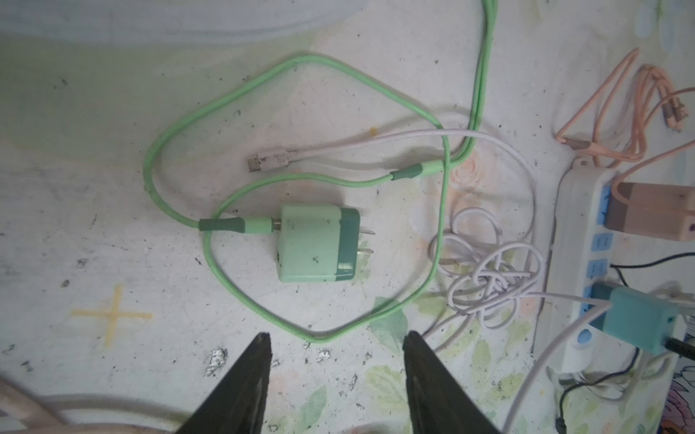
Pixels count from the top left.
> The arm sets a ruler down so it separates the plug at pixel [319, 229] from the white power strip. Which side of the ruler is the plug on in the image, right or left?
left
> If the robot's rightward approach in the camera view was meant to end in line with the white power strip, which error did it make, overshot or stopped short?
stopped short
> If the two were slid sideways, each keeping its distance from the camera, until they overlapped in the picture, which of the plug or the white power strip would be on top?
the plug
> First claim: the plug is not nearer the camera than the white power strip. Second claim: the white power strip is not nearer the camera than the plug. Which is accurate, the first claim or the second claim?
the second claim
